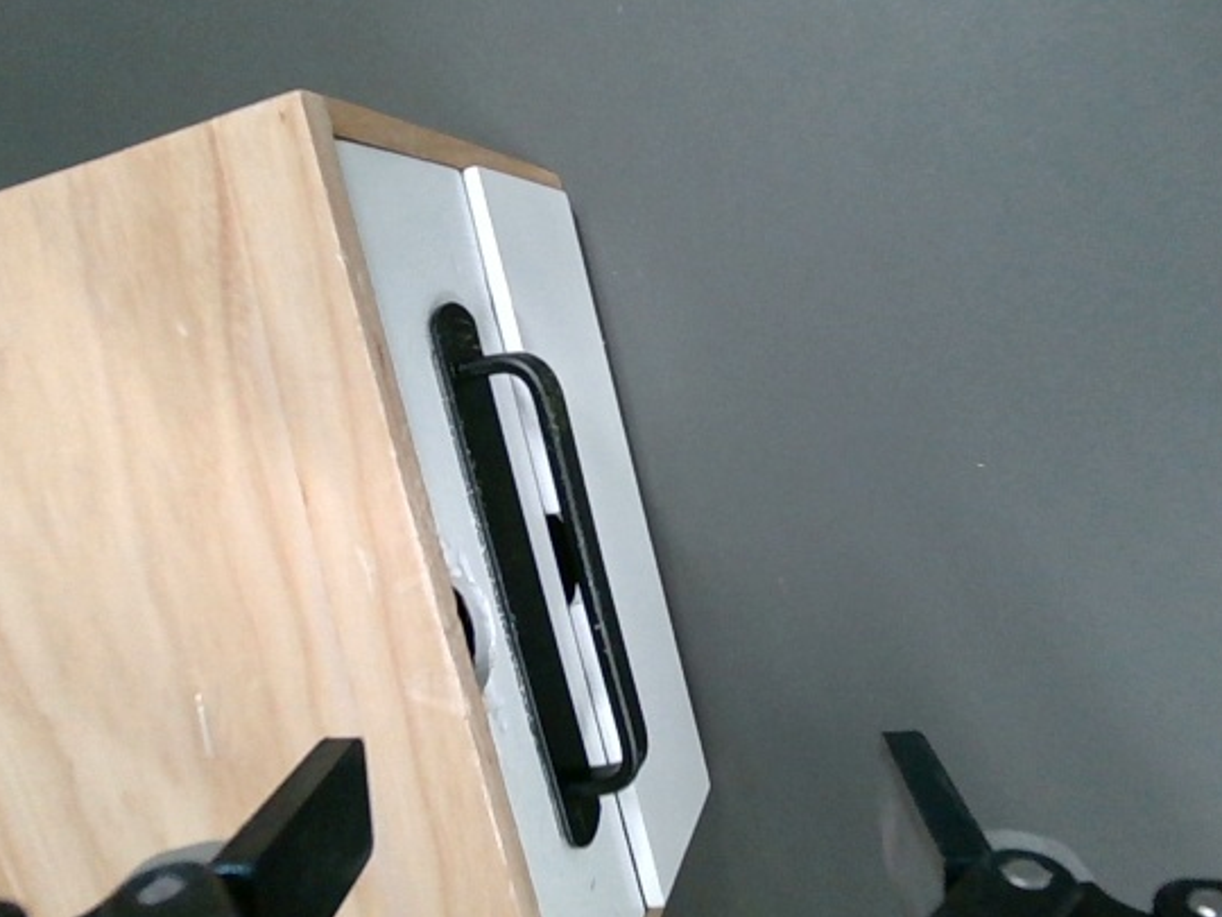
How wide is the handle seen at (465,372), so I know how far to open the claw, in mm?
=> About 39 millimeters
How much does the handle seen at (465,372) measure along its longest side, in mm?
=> About 165 millimeters
